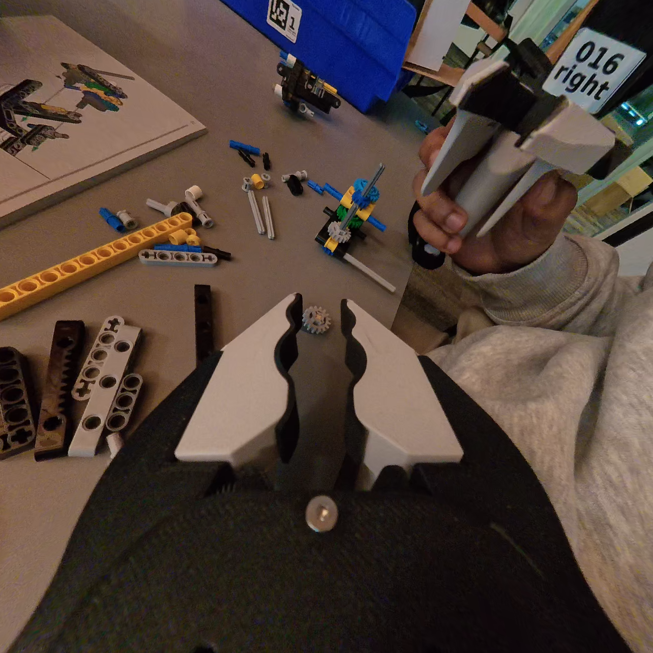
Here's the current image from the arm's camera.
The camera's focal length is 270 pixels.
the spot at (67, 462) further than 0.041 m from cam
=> yes
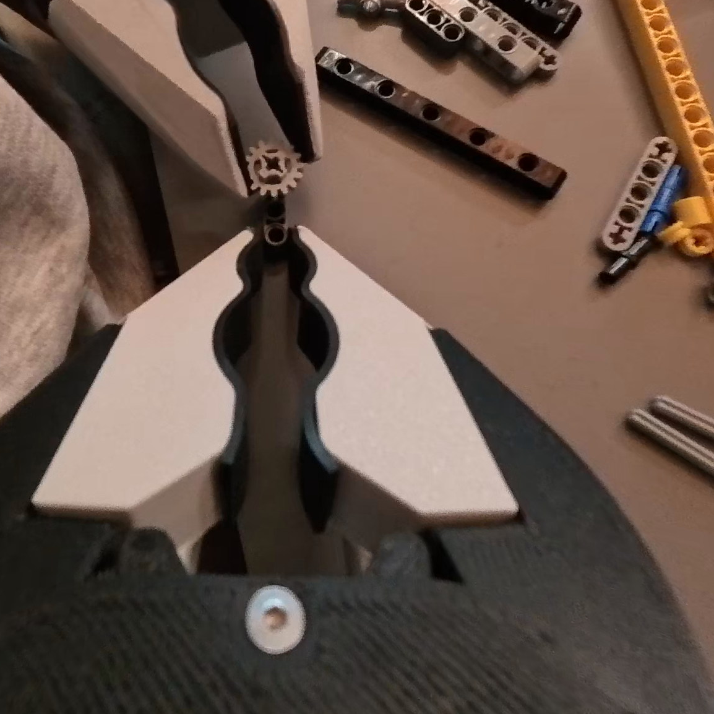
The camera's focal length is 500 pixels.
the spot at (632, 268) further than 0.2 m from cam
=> no
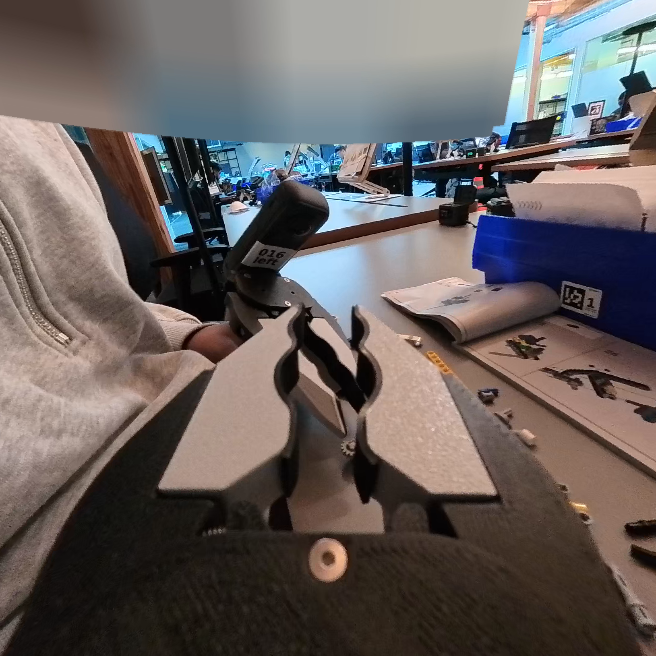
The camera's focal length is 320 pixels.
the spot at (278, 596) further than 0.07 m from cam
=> no
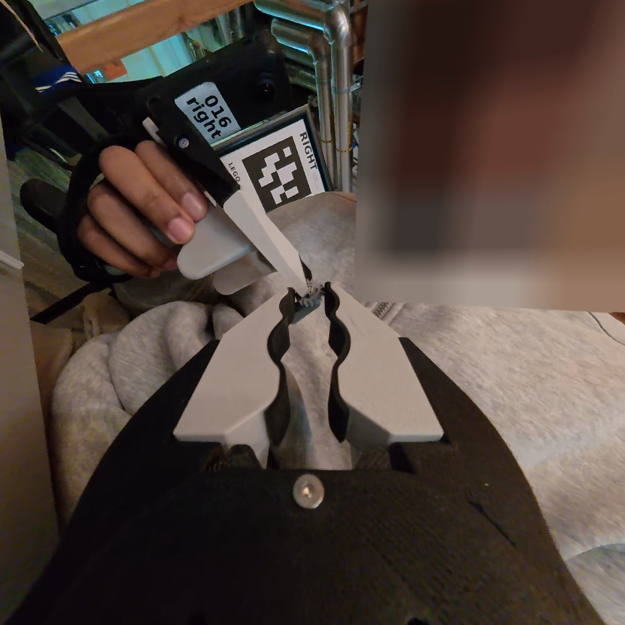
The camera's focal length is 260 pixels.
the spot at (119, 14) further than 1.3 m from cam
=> yes
